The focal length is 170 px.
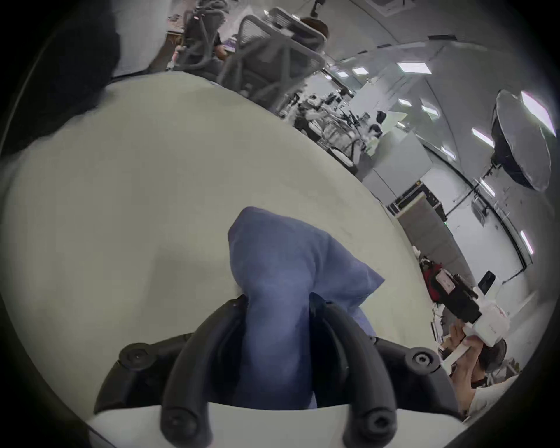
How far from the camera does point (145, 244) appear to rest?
4.55 inches

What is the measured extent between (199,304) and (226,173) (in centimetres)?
19.3

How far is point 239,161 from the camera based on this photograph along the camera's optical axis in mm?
283

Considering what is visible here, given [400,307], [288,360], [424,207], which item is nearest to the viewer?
[288,360]

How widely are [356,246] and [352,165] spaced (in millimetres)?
3021

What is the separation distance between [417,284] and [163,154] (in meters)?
1.013

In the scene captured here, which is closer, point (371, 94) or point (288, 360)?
point (288, 360)

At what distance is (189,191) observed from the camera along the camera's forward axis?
0.589ft

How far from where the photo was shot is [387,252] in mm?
505

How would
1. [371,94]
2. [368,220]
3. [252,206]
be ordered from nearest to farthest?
1. [252,206]
2. [368,220]
3. [371,94]

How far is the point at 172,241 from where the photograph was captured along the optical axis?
5.29 inches

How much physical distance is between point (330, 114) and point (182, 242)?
3976 millimetres

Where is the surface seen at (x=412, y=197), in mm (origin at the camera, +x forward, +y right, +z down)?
(3691, 3715, -751)

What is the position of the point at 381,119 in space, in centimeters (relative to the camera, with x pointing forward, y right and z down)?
(232.2, 189.0, -195.8)

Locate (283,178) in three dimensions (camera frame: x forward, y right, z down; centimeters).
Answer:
(34.5, 0.8, -9.7)

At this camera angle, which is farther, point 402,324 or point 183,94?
point 183,94

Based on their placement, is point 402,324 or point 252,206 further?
point 402,324

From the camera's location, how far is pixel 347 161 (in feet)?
9.427

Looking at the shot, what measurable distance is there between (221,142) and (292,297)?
1.027ft

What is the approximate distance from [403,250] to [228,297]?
3.061 feet

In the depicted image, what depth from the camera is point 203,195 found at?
189 millimetres

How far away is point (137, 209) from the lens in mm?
126

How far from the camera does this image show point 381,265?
399 mm
